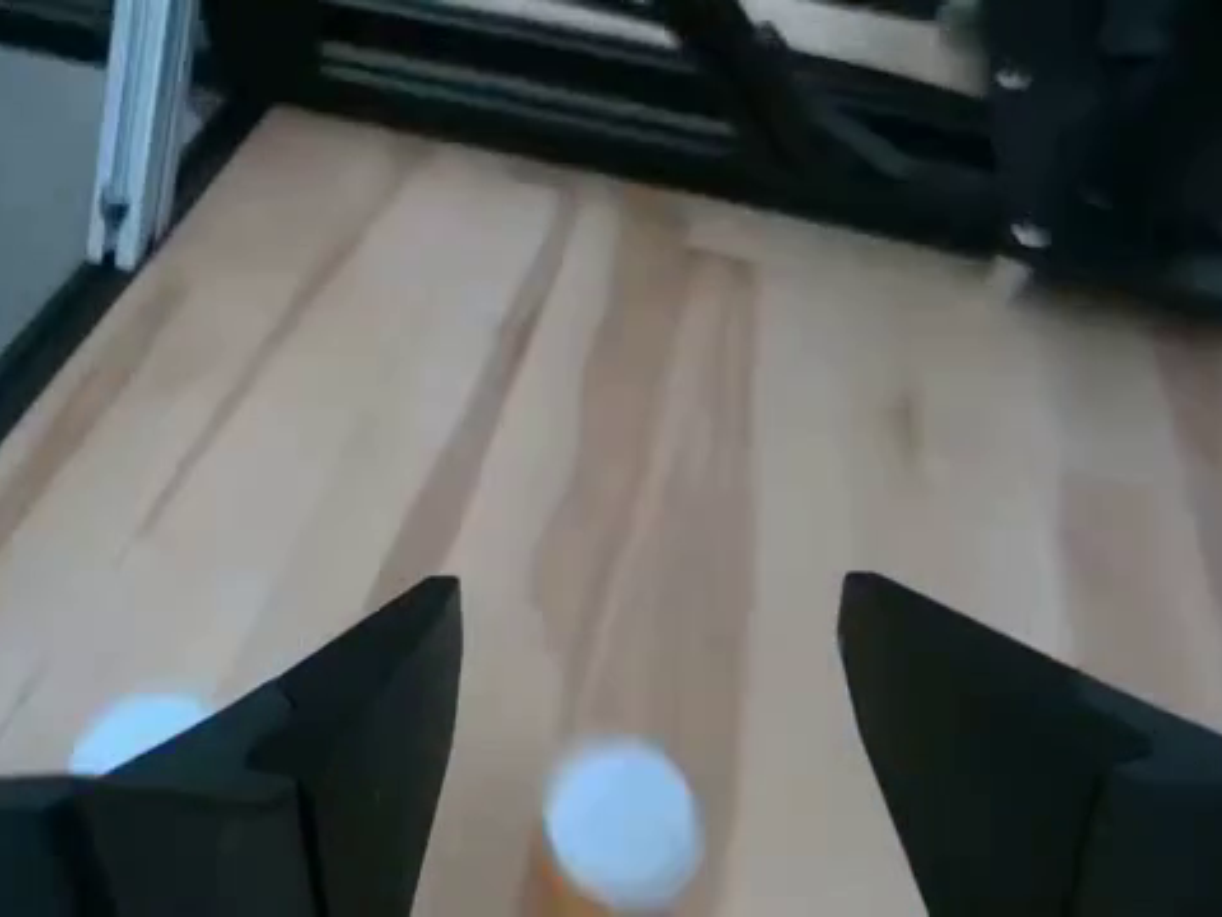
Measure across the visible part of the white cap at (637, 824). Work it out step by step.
Physical size ~ 2.8 cm
Opposite edges: (546, 824), (698, 824)
Size in pixels = 698 - 546 = 152 px
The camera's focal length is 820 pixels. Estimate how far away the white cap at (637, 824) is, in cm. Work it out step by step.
Distance from the camera = focal length * physical size / size in pixels = 820 * 2.8 / 152 = 15.1 cm
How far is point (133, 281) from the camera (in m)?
0.292
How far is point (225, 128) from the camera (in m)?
0.340
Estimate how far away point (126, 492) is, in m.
0.244
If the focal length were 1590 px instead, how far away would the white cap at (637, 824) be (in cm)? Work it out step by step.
Distance from the camera = focal length * physical size / size in pixels = 1590 * 2.8 / 152 = 29.3 cm
